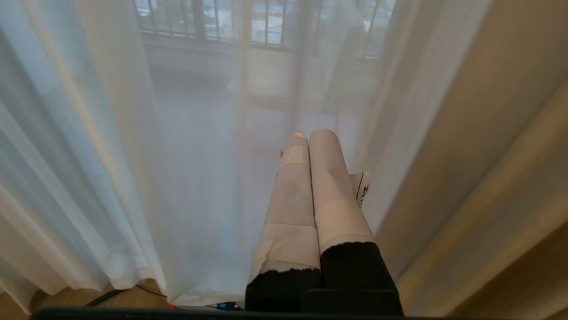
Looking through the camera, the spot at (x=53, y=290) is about 105.6 cm away.
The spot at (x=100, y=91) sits 56.8 cm from the camera.
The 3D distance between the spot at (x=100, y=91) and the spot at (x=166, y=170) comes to 21.8 cm.
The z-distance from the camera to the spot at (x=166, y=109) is 58.4 cm.
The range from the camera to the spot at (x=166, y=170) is 68.8 cm.
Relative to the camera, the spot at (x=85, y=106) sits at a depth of 58.4 cm.
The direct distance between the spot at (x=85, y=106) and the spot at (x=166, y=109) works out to 16.7 cm.
